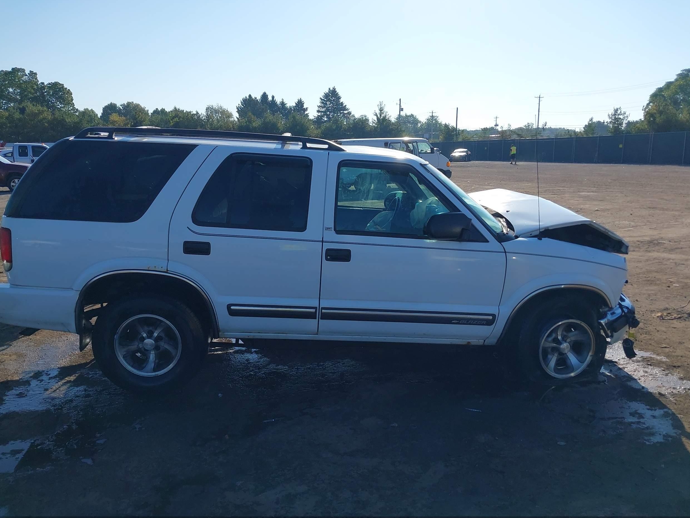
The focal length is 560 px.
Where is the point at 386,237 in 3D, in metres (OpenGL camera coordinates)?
(0.33, 0.17, -4.47)

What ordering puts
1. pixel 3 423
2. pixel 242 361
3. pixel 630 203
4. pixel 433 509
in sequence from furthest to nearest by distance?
pixel 630 203, pixel 242 361, pixel 3 423, pixel 433 509

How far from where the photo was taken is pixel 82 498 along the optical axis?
3324mm

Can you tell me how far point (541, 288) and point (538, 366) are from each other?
700 millimetres

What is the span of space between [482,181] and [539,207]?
81.2ft

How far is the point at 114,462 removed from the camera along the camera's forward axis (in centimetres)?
372

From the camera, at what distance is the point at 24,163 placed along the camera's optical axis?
24.3m

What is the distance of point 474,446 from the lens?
3.94 metres

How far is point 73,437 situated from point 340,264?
2.33 metres

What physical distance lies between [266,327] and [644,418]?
3.08 meters

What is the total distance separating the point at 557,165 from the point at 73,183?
168 feet

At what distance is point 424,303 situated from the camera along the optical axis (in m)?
4.55

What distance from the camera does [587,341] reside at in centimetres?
485

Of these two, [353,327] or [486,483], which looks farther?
[353,327]

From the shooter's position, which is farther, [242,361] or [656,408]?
[242,361]

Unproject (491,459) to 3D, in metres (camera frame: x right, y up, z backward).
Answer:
(1.00, -1.36, -3.78)

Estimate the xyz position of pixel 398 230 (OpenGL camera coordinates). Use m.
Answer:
(0.44, 0.23, -4.56)

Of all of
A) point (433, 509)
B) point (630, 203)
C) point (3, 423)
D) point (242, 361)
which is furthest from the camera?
point (630, 203)

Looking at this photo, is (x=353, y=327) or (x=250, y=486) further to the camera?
(x=353, y=327)

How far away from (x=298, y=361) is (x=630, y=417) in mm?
2966

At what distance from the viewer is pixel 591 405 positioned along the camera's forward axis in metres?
4.58

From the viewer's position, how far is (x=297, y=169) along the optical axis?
15.0 ft

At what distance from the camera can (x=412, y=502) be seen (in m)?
3.32
